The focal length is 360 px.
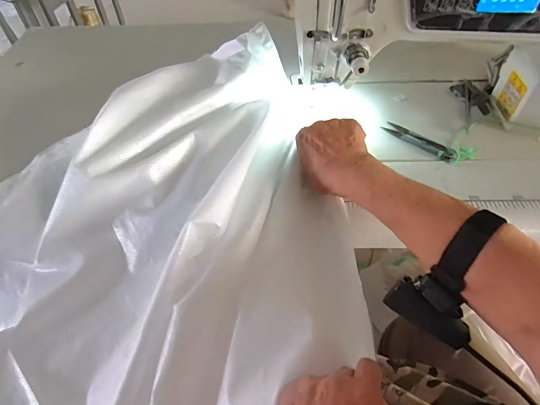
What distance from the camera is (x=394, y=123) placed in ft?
1.62

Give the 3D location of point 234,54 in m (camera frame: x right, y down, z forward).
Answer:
(-0.048, -0.198, 0.476)

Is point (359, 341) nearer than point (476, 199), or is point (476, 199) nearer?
point (359, 341)

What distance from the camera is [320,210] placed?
382mm

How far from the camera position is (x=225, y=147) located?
0.41 m

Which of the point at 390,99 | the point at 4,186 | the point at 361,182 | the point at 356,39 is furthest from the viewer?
the point at 390,99

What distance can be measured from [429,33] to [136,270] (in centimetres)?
39.7

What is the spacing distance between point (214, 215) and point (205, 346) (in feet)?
0.39

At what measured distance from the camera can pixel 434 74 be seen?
570 millimetres

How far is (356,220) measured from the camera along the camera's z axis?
403 mm

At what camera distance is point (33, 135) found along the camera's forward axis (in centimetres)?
64.8

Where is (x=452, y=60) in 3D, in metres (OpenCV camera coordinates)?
(0.283, -0.221, 0.550)

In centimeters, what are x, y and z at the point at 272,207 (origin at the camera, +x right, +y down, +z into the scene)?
(0.2, 0.5, 37.2)

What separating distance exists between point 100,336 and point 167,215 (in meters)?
0.14

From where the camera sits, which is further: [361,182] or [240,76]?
[240,76]

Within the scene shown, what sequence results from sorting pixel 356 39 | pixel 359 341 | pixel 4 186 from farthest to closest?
pixel 4 186
pixel 356 39
pixel 359 341

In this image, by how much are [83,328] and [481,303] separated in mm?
364

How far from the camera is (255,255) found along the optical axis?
1.118ft

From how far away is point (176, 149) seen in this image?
39.8 centimetres

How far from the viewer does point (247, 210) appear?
0.37 meters

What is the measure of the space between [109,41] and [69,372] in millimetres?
595

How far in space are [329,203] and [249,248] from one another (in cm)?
10.8

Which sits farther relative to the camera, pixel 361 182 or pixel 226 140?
pixel 226 140
